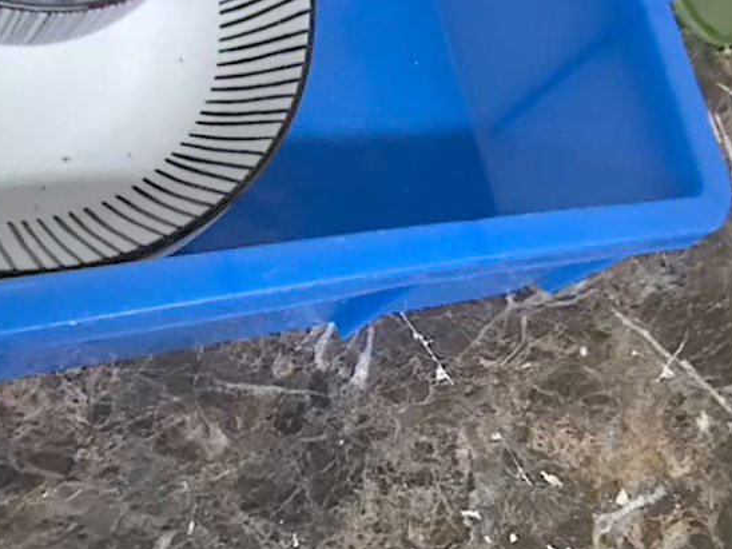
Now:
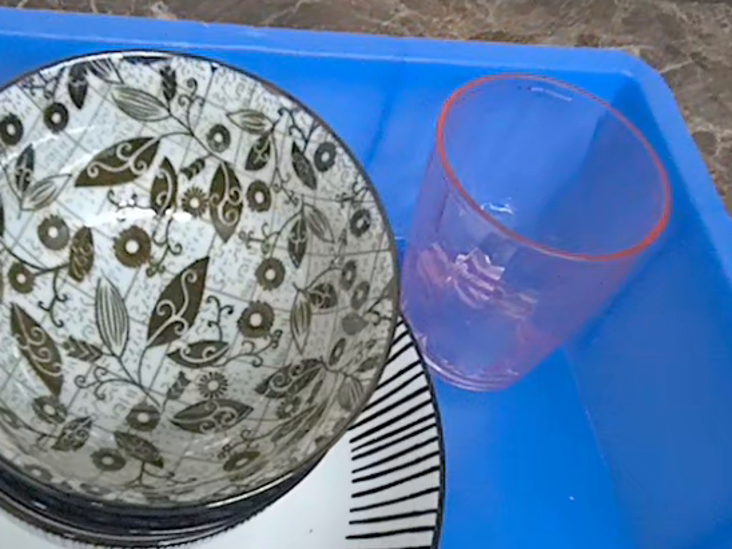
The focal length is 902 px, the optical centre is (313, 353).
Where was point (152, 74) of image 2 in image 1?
out of view
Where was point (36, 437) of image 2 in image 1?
out of view
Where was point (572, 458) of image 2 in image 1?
[416, 26]
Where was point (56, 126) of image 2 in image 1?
out of view
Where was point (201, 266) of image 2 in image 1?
out of view
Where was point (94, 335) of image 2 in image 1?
out of view
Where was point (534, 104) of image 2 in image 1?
out of view
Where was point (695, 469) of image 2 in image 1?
[532, 22]
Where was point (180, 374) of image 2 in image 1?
out of view
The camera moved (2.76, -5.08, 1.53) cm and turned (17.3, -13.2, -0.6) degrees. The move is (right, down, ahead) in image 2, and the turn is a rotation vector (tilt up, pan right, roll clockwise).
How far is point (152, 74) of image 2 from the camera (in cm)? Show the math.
Same point in image 1: out of view, so can't triangulate
Depth ~ 23.9 cm
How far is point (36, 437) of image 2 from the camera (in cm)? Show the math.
Same point in image 1: out of view, so can't triangulate
Depth ~ 22.3 cm
